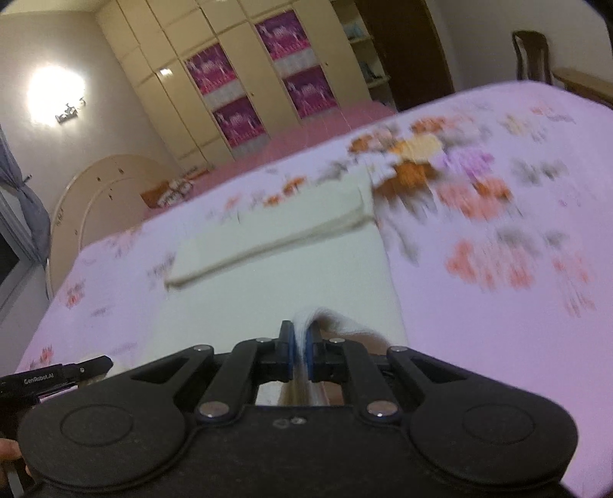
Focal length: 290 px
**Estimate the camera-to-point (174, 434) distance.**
Somewhere near 4.5 cm.

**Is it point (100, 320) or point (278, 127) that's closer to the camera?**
That would be point (100, 320).

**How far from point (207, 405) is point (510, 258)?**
Straight line: 31.4 cm.

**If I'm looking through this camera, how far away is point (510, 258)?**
That's 24.7 cm.

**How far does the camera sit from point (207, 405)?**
Approximately 5.7 cm.

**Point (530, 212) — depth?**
About 27.1 cm.

